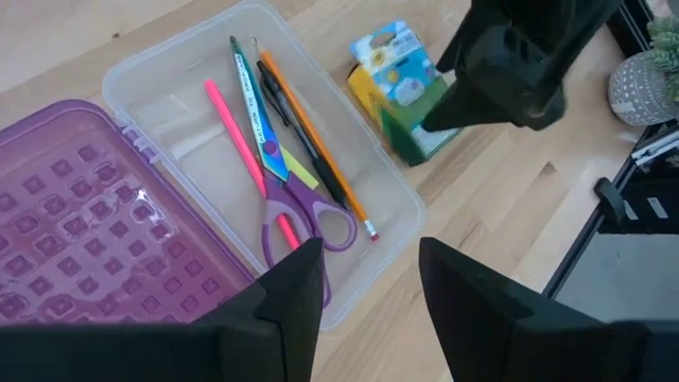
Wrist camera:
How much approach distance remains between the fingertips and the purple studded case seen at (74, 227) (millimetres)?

96 mm ahead.

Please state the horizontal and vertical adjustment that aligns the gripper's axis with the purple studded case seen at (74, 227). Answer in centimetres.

You'd move 17.8 cm to the left and 3.7 cm down.

